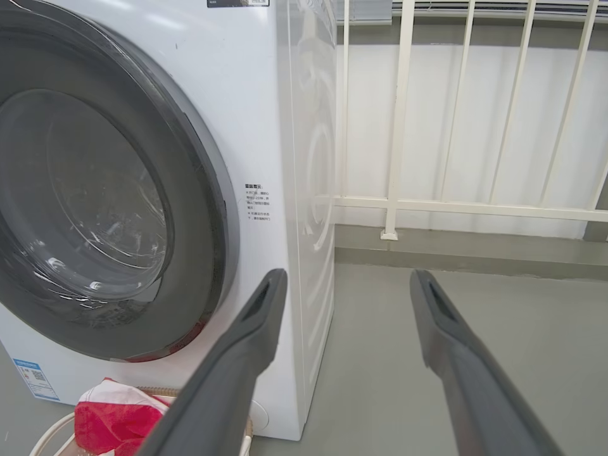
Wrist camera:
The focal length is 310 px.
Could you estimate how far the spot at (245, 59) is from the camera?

35.8 cm

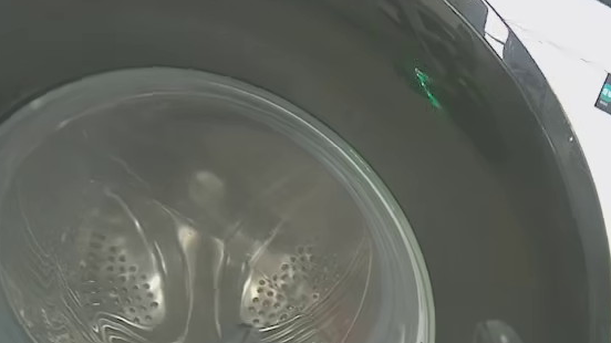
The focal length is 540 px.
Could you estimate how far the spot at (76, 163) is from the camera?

37.7 cm

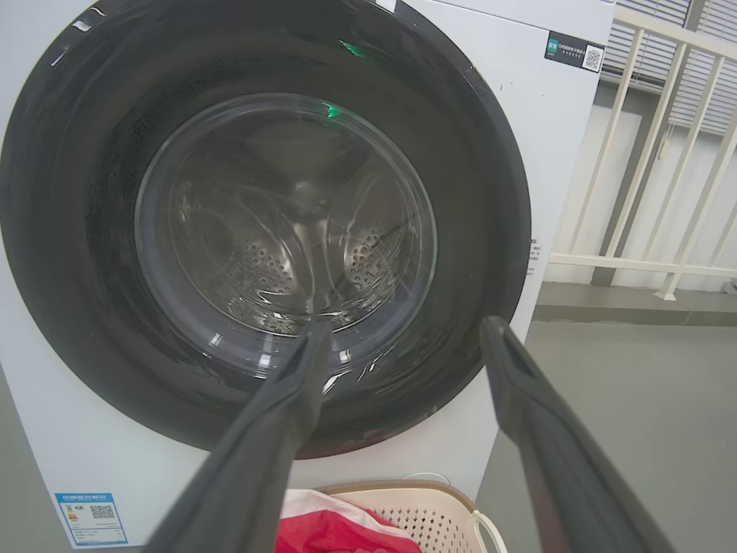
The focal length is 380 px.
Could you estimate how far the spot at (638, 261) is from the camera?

162.4 cm

